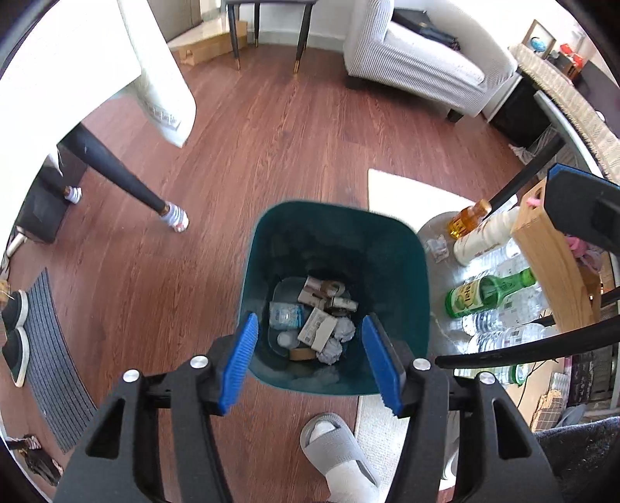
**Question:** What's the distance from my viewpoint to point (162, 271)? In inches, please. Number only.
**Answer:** 20

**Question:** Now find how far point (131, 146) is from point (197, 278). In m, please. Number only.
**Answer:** 0.63

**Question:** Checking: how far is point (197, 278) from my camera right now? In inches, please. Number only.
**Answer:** 20

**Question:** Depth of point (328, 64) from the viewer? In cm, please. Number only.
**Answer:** 98

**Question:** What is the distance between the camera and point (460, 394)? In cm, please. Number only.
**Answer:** 6

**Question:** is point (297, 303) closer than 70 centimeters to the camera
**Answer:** Yes.

